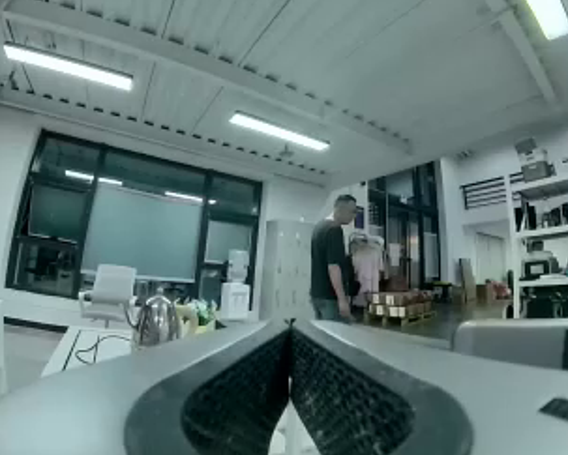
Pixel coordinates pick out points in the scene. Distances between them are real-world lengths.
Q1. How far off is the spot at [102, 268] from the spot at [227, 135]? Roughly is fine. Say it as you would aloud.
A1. Two hundred forty-five centimetres

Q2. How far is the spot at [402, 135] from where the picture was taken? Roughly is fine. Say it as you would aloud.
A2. Three hundred fifty-seven centimetres

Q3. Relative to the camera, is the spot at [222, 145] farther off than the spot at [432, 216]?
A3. No

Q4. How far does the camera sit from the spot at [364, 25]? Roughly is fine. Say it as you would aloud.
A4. One hundred seventy-seven centimetres

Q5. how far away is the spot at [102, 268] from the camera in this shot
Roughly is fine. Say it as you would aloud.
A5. Two hundred ninety-one centimetres

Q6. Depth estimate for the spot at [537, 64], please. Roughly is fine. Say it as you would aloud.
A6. One hundred sixty-one centimetres

